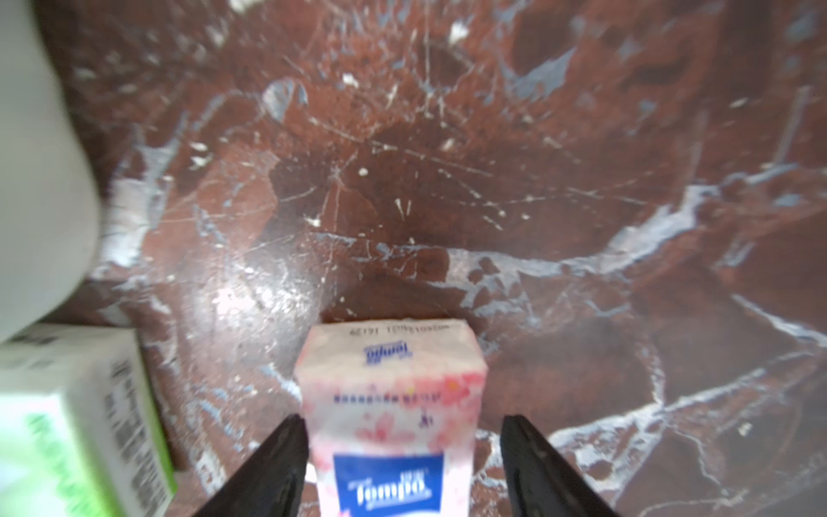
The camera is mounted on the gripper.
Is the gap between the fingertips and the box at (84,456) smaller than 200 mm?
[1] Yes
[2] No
1
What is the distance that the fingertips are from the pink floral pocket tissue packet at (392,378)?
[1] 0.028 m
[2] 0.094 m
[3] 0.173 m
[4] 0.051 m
1
